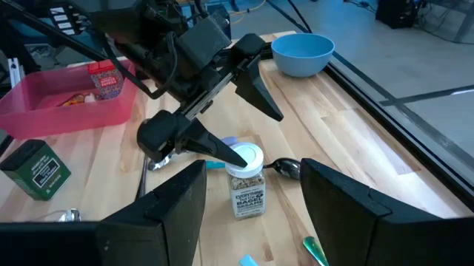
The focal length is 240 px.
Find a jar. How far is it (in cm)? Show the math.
Location: (246, 177)
Edge pixels: (229, 181), (264, 178)
Apparent size = √((264 − 229)² + (181 − 178)²) = 35 px
True size ≈ 4.0 cm
Distance = focal length × true size / apparent size = 240 × 4.0 / 35 = 27.4 cm
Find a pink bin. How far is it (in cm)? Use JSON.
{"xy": [33, 118], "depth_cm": 46.5}
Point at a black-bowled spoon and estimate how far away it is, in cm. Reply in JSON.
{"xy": [285, 165], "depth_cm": 37.2}
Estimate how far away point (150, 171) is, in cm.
40.9
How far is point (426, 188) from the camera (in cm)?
34.6
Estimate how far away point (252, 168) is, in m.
0.263
